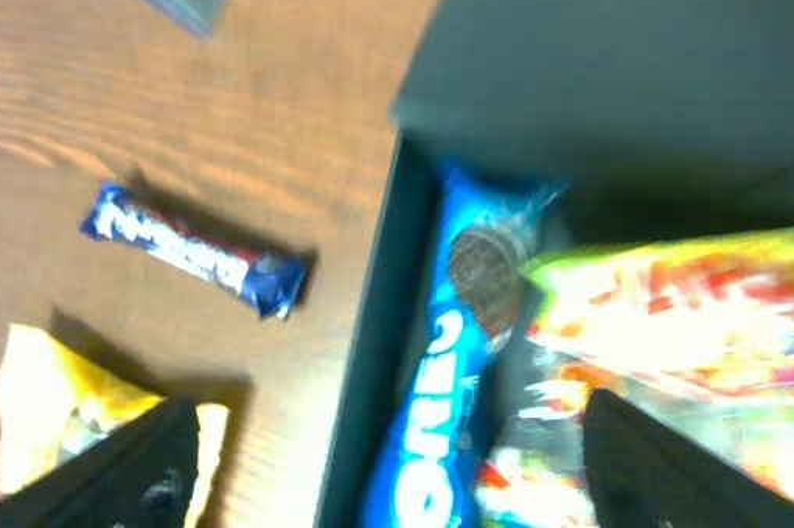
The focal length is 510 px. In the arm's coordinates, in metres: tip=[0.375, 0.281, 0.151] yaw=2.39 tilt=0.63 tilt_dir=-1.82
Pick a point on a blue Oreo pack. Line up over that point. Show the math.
Blue Oreo pack: pixel (420, 491)
Where the gripper would land: (475, 367)
Error right in the picture ≈ -0.021 m
Error up in the picture ≈ -0.047 m
Picture right, in the arm's axes = (cos(yaw), sin(yaw)) = (cos(2.39), sin(2.39)) = (-0.731, 0.683)
Picture up, in the arm's axes = (-sin(yaw), cos(yaw)) = (-0.683, -0.731)
Move = error right × picture right + error up × picture up = -0.021 × (-0.731, 0.683) + (-0.047) × (-0.683, -0.731) = (0.047, 0.020) m
Goal = tip + move = (0.375, 0.281) + (0.047, 0.020) = (0.422, 0.301) m
Length of the move = √(0.047² + 0.020²) = 0.051 m
Lined up to begin with (within 0.02 m)? 0.051 ≥ 0.02, so no
